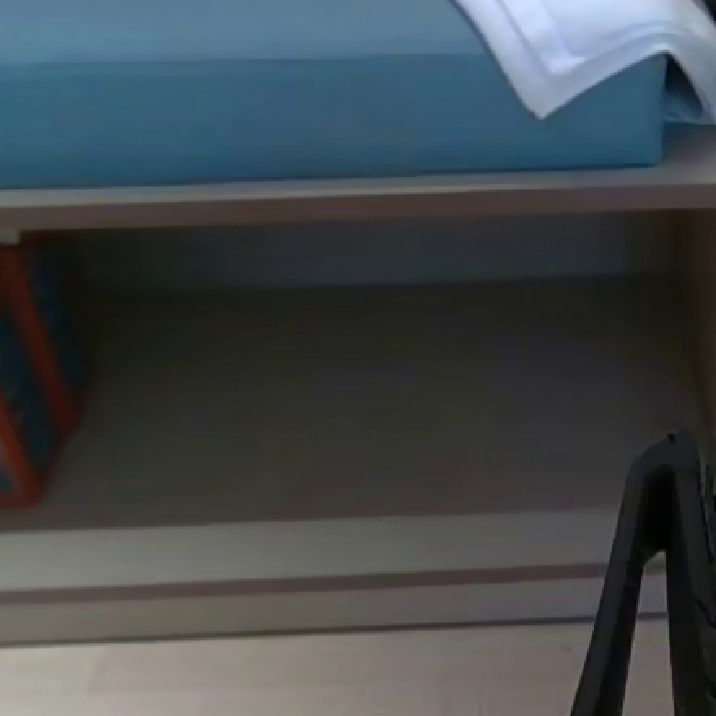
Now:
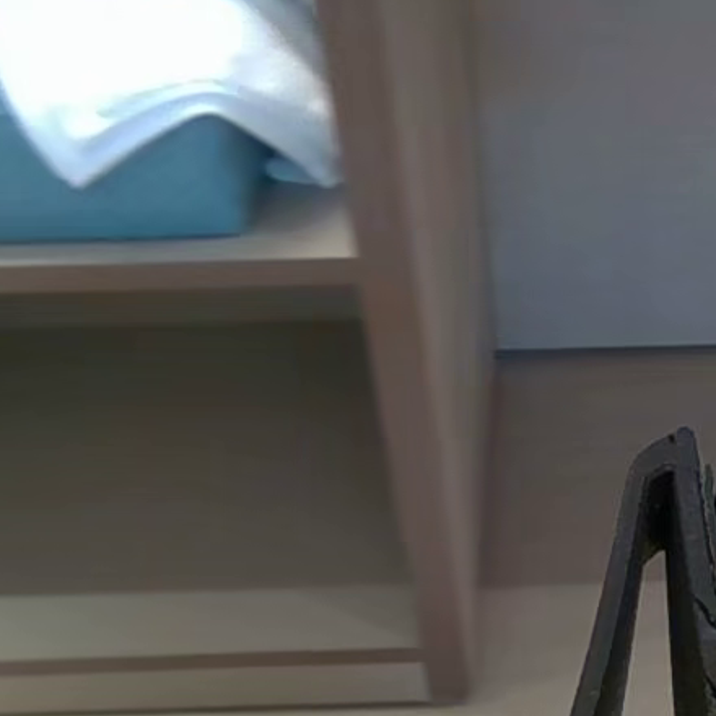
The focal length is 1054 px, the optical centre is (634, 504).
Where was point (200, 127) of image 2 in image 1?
[653, 64]
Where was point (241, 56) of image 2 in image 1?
[675, 4]
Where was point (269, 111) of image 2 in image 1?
[701, 53]
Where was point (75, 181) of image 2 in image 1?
[541, 112]
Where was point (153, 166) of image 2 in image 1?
[603, 100]
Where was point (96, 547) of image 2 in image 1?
[403, 476]
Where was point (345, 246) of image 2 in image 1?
out of view
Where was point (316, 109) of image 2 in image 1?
out of view
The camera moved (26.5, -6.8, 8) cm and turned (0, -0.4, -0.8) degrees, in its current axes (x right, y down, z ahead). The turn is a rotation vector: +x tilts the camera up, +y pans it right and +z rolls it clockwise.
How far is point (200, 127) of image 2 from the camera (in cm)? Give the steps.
Same point in image 1: (653, 64)
Lens distortion: small
With the camera's turn undone = (653, 64) rotated by (0, 0.4, 0.8) degrees = (667, 64)
Shift in x = 667 - 200 = 467 px
Pixels from centre = 667 - 634 = 33 px
Depth = (focal length * move right - pixels from centre * move ahead) / shift = (1054 * 26.5 - 33 * 8) / 467 = (27931 - 264) / 467 = 27667 / 467 = 59.2 cm
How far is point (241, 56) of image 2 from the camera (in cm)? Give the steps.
Same point in image 1: (675, 4)
Lens distortion: small
With the camera's turn undone = (675, 4) rotated by (0, 0.4, 0.8) degrees = (689, 5)
Shift in x = 689 - 241 = 448 px
Pixels from centre = 689 - 634 = 55 px
Depth = (focal length * move right - pixels from centre * move ahead) / shift = (1054 * 26.5 - 55 * 8) / 448 = (27931 - 440) / 448 = 27491 / 448 = 61.4 cm
